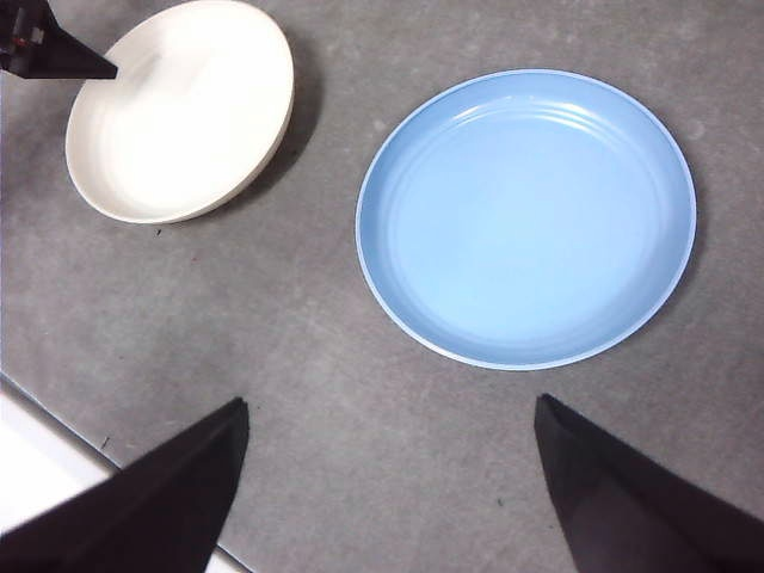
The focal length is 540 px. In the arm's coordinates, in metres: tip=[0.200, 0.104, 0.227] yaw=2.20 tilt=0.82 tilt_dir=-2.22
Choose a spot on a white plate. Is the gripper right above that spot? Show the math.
White plate: at (168, 137)
Going straight down, the gripper lands at: (496, 478)
Gap right in the picture ≈ -0.240 m
Gap up in the picture ≈ 0.257 m
Picture right, in the arm's axes = (cos(yaw), sin(yaw)) = (cos(2.20), sin(2.20)) = (-0.589, 0.808)
Picture up, in the arm's axes = (-sin(yaw), cos(yaw)) = (-0.808, -0.589)
Move = gap right * picture right + gap up * picture up = -0.240 * (-0.589, 0.808) + 0.257 * (-0.808, -0.589) = (-0.066, -0.345) m
New position = tip + move = (0.200, 0.104) + (-0.066, -0.345) = (0.134, -0.241) m
Distance to move = sqrt((-0.066)^2 + (-0.345)^2) = 0.351 m
Lined up (within 0.02 m)? 0.351 >= 0.02, so no
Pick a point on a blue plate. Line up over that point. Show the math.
Blue plate: at (527, 214)
Going straight down, the gripper lands at: (496, 478)
Gap right in the picture ≈ 0.032 m
Gap up in the picture ≈ 0.159 m
Picture right, in the arm's axes = (cos(yaw), sin(yaw)) = (cos(2.20), sin(2.20)) = (-0.589, 0.808)
Picture up, in the arm's axes = (-sin(yaw), cos(yaw)) = (-0.808, -0.589)
Move = gap right * picture right + gap up * picture up = 0.032 * (-0.589, 0.808) + 0.159 * (-0.808, -0.589) = (-0.147, -0.068) m
New position = tip + move = (0.200, 0.104) + (-0.147, -0.068) = (0.053, 0.036) m
Distance to move = sqrt((-0.147)^2 + (-0.068)^2) = 0.162 m
Lined up before moving (within 0.02 m)? 0.162 >= 0.02, so no
